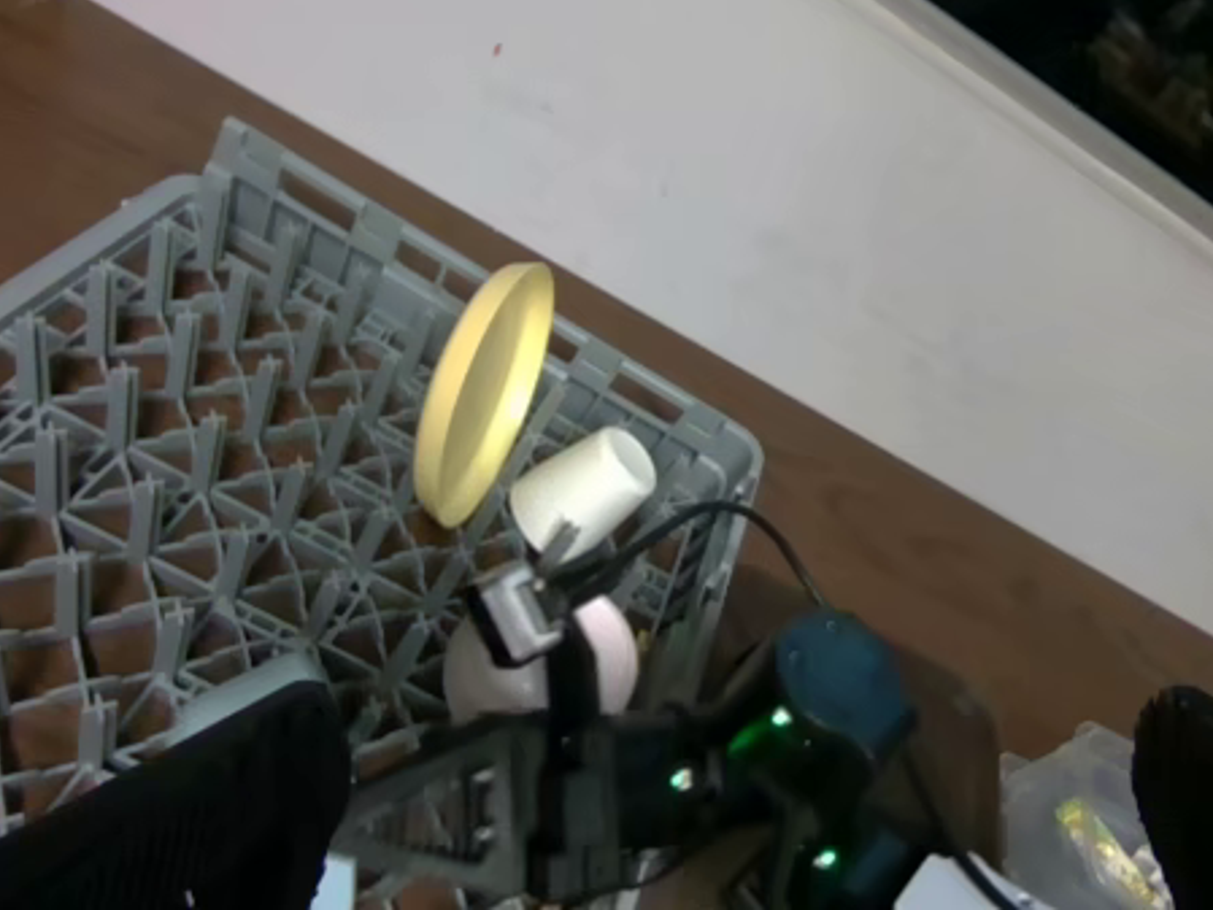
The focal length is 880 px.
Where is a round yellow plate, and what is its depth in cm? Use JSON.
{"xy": [495, 346], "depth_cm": 55.7}
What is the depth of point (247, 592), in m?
0.529
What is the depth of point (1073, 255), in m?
0.760
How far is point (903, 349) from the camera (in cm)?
85.8
